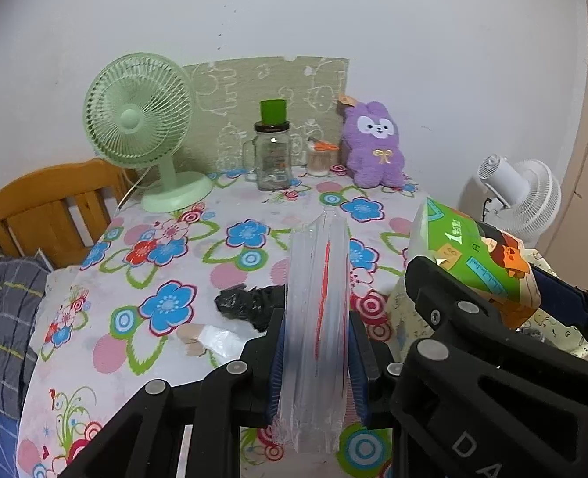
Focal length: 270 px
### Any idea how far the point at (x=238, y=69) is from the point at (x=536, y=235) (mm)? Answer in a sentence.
The segment joining the point at (x=238, y=69) and the point at (x=536, y=235) has a length of 886 mm.

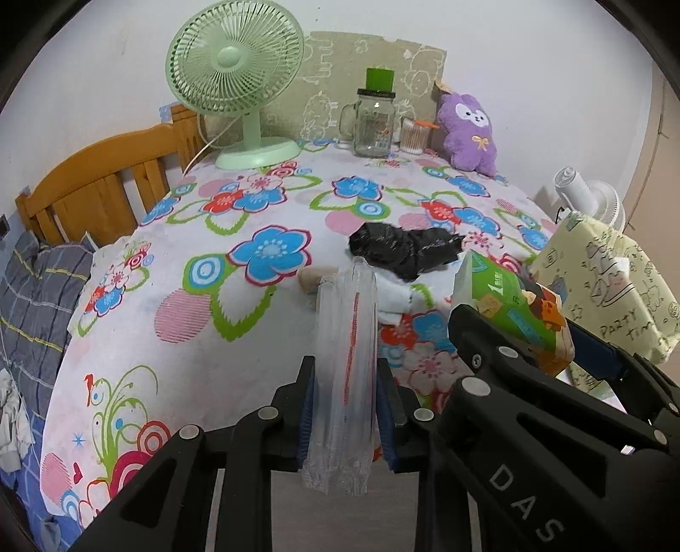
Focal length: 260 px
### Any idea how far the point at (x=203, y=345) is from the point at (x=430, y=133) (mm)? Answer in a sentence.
The segment joining the point at (x=203, y=345) and the point at (x=430, y=133) has a length of 648 mm.

